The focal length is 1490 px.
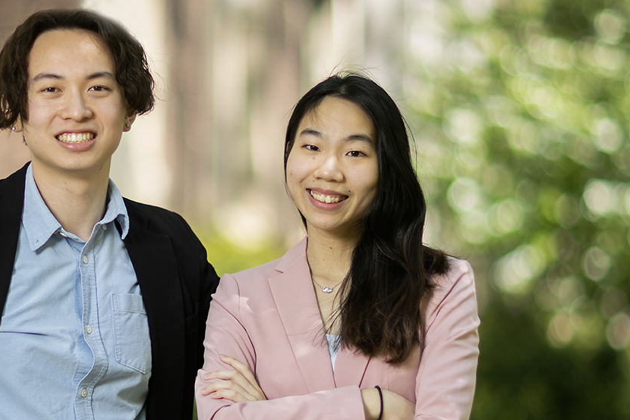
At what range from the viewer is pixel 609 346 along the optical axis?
13.6m

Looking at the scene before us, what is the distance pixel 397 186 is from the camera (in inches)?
116

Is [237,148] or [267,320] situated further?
[237,148]

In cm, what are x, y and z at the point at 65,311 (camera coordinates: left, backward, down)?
(49, -288, 20)

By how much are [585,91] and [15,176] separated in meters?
12.1

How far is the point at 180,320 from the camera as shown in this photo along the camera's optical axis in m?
3.03

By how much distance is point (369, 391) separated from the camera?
286cm

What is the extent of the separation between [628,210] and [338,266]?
37.0ft

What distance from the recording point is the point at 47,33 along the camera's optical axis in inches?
116

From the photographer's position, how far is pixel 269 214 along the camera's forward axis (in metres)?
15.6

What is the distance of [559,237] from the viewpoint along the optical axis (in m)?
14.4

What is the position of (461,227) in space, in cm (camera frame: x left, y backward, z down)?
(-137, -1422, 17)

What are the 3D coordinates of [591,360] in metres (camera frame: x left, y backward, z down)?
(-2.41, -13.34, 1.32)

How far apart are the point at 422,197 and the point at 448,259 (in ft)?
0.45

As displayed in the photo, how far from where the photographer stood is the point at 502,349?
43.4 feet

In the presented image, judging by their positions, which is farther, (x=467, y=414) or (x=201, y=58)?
(x=201, y=58)

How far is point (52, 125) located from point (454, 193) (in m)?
11.7

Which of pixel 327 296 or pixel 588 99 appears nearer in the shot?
pixel 327 296

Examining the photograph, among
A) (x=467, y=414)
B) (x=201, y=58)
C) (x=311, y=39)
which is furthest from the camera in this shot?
(x=311, y=39)

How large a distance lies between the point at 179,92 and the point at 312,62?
214 inches

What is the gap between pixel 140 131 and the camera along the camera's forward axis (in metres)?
11.6

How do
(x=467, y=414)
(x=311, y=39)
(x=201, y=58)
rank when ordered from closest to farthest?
1. (x=467, y=414)
2. (x=201, y=58)
3. (x=311, y=39)

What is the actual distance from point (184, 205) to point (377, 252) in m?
10.1
